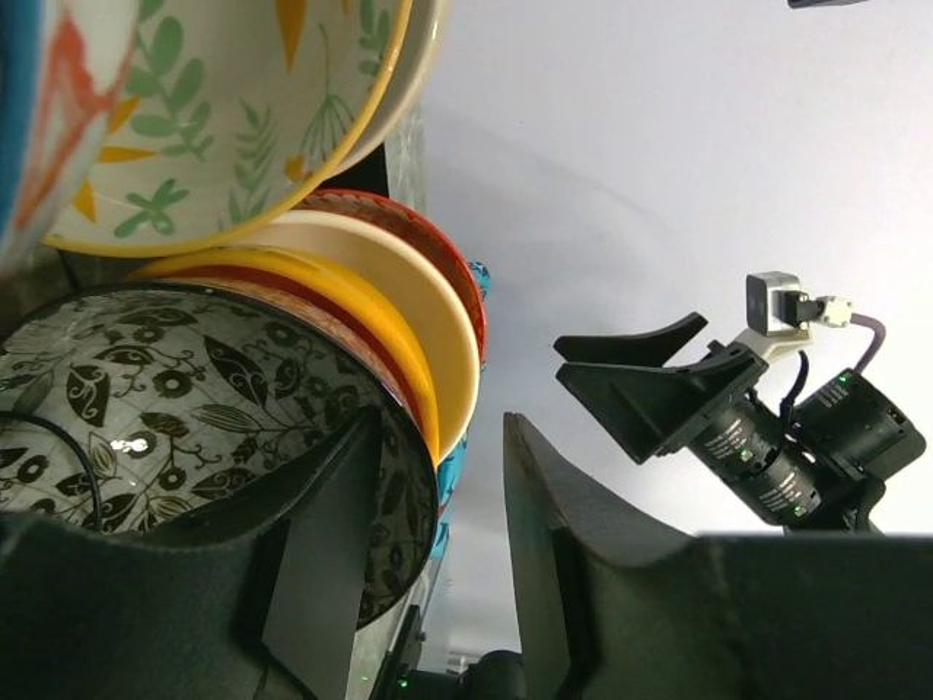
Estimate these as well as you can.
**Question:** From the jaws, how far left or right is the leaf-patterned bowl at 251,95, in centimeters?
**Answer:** The lateral shift required before the jaws line up with the leaf-patterned bowl at 251,95 is 4.8 cm to the left.

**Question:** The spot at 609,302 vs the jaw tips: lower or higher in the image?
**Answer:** In the image, the spot at 609,302 appears higher than the jaw tips.

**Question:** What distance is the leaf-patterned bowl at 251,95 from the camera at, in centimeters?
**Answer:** Along the camera's viewing axis, the leaf-patterned bowl at 251,95 is 14.1 cm out.

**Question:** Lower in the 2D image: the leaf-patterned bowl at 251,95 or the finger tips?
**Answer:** In the 2D image, the finger tips appear lower than the leaf-patterned bowl at 251,95.

